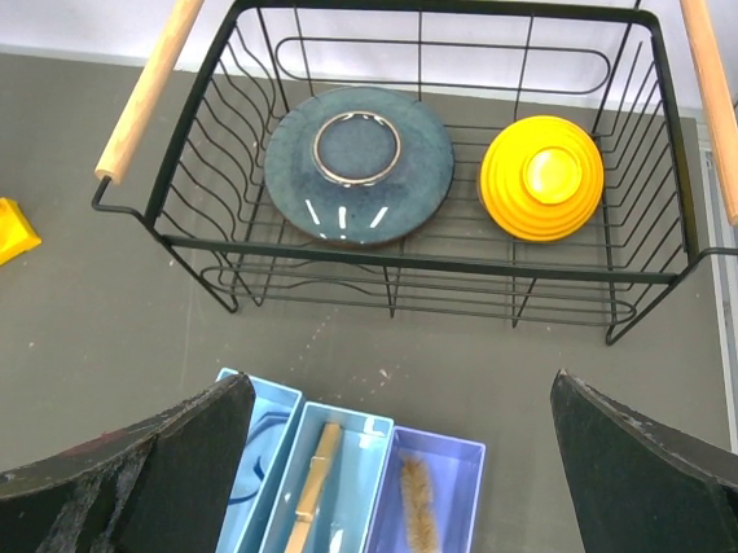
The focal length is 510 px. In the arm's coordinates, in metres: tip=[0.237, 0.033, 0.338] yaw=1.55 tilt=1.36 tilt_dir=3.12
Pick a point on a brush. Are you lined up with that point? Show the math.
Brush: at (416, 482)
Spot straight below the gripper: (415, 510)
Offset right in the picture ≈ 0.001 m
Offset up in the picture ≈ 0.022 m
Picture right, in the arm's axes = (cos(yaw), sin(yaw)) = (cos(1.55), sin(1.55)) = (0.021, 1.000)
Picture up, in the arm's axes = (-sin(yaw), cos(yaw)) = (-1.000, 0.021)
Move = offset right * picture right + offset up * picture up = 0.001 * (0.021, 1.000) + 0.022 * (-1.000, 0.021) = (-0.022, 0.001) m
Target = tip + move = (0.237, 0.033) + (-0.022, 0.001) = (0.215, 0.034) m
Distance to move = sqrt((-0.022)^2 + 0.001^2) = 0.022 m
Lined up (within 0.02 m)? 0.022 >= 0.02, so no
